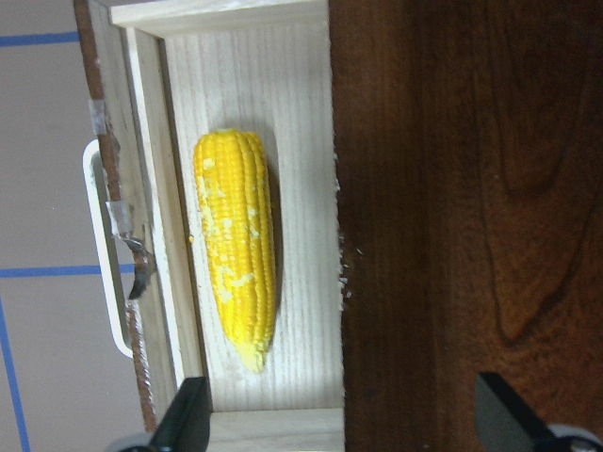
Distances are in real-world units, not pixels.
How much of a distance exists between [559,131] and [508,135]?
0.026 metres

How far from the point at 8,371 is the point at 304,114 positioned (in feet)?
1.579

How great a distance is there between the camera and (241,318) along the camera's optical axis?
31.5cm

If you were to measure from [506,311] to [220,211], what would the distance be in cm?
18.7

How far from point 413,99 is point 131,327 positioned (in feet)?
0.770

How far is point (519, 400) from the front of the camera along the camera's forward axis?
4.83 inches

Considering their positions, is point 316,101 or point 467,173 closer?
point 467,173

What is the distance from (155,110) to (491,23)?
219 mm

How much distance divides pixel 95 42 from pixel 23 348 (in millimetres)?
422

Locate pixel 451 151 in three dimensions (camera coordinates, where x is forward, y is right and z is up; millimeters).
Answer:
(235, 76, 40)

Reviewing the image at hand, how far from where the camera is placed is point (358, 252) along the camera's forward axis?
248mm

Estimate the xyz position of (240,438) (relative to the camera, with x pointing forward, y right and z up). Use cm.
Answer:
(34.6, -5.4, -16.8)

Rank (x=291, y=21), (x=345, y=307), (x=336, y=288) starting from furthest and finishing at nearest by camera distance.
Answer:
(x=336, y=288) > (x=291, y=21) > (x=345, y=307)

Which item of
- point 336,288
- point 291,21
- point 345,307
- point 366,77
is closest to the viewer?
point 366,77

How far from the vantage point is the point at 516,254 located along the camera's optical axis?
0.246 m

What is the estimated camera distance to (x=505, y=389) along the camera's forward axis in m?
0.130

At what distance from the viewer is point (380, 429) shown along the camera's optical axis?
271 mm

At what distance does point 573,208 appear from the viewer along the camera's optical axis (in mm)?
240

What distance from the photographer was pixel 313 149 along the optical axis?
1.065ft

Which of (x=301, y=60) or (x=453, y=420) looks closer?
(x=453, y=420)

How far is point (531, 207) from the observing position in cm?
24.1

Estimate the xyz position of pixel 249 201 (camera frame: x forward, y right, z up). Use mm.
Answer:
(294, -40, 15)

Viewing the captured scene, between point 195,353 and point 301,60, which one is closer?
point 301,60
